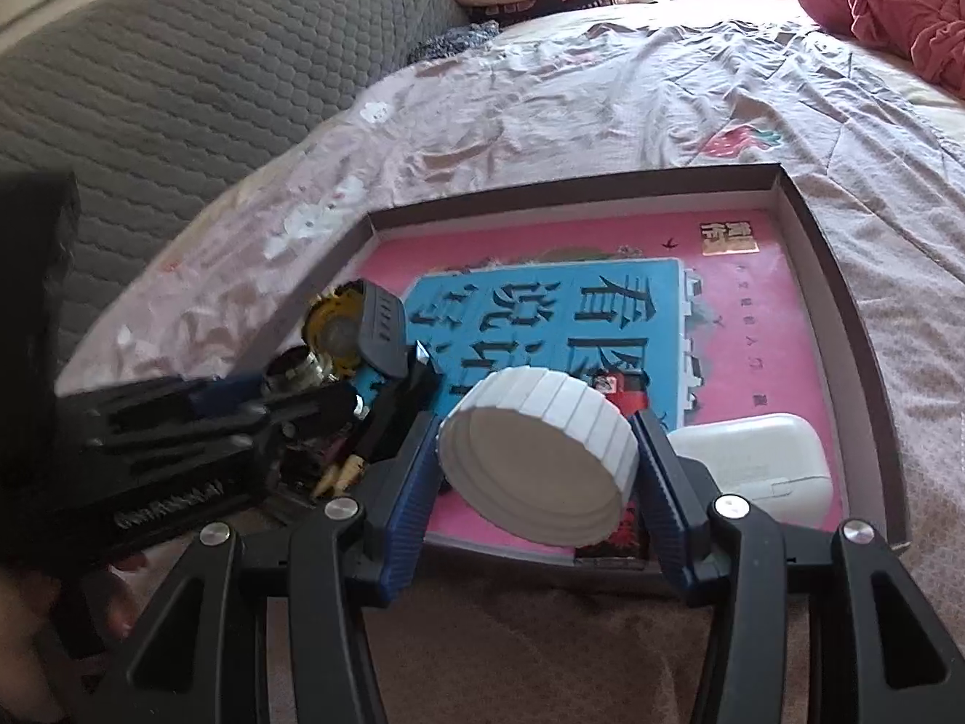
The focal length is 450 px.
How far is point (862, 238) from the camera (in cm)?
21.6
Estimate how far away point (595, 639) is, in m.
0.11
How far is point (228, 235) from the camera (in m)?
0.46
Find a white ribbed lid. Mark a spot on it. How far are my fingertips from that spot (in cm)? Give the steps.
Where the fingertips would meet: at (541, 430), depth ≈ 12.9 cm
White ribbed lid: at (536, 450), depth ≈ 9.6 cm
Ahead = object depth - fingertip depth = 9.6 - 12.9 = -3.3 cm
Right of the fingertips ≈ -0.1 cm
Down from the fingertips ≈ -0.5 cm
Distance = √(ahead² + right² + down²) = √((-3.3)² + (-0.1)² + (-0.5)²) = 3.3 cm
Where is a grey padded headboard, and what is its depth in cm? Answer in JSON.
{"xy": [286, 42], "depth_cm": 81.1}
